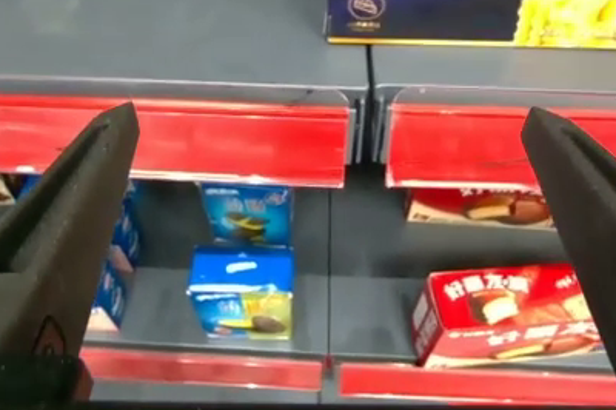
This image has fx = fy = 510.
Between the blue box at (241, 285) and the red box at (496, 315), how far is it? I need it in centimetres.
~23.5 centimetres.
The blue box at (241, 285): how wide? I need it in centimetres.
~9.5 centimetres.
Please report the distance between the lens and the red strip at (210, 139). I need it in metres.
~0.237 metres.
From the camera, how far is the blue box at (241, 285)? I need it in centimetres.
~46.1 centimetres.
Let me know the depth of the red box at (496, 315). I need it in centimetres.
~46.0 centimetres.
